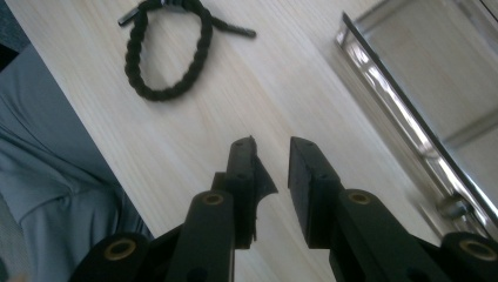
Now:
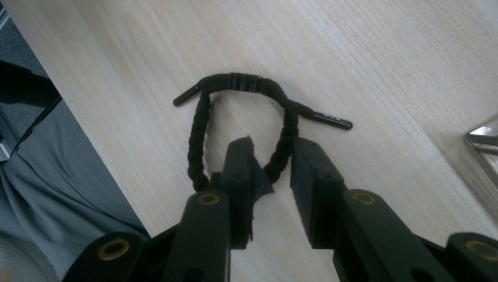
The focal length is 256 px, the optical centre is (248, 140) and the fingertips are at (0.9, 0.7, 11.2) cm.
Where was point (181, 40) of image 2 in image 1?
out of view
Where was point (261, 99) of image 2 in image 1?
[188, 17]
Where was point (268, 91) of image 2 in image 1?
[192, 7]
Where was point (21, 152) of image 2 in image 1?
out of view
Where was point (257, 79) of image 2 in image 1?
out of view
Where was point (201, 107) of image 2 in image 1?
[139, 21]
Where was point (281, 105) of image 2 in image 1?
[201, 19]
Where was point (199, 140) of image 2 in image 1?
[135, 54]
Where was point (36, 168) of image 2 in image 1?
out of view
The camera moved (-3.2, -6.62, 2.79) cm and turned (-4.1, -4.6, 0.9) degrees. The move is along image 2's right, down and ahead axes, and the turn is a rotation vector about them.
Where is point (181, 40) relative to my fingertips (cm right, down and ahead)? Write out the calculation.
Match in image 1: out of view, so can't triangulate
Depth ≈ 13.6 cm
Right of the camera = (x − centre x) × depth / focal length = (181 − 248) × 13.6 / 256 = -3.6 cm
Down from the camera = (y − centre y) × depth / focal length = (40 − 140) × 13.6 / 256 = -5.3 cm
From the fingertips = (right, down, depth) − fingertips = (-3.6, -5.3, 13.6) − (0.9, 0.7, 11.2) = (-4.5, -6.0, 2.4) cm
Between the fingers? no
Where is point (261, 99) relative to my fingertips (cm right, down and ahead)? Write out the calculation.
Match in image 1: (188, 17)
Lens distortion: small
Without the rotation = (188, 17) rotated by (4.1, 4.6, -0.9) degrees = (205, -3)
Shift in y = -3 − 99 = -102 px
Pixels from centre = -3 − 140 = -143 px
Depth = (focal length × move down − pixels from centre × move ahead) / shift = (256 × (-6.62) − (-143) × 2.79) / (-102) = (-1694.72 − (-398.97)) / (-102) = -1295.75 / (-102) = 12.7 cm
Right of the camera = (x − centre x) × depth / focal length = (261 − 248) × 12.7 / 256 = 0.6 cm
Down from the camera = (y − centre y) × depth / focal length = (99 − 140) × 12.7 / 256 = -2.0 cm
From the fingertips = (right, down, depth) − fingertips = (0.6, -2.0, 12.7) − (0.9, 0.7, 11.2) = (-0.3, -2.7, 1.5) cm
Between the fingers? no
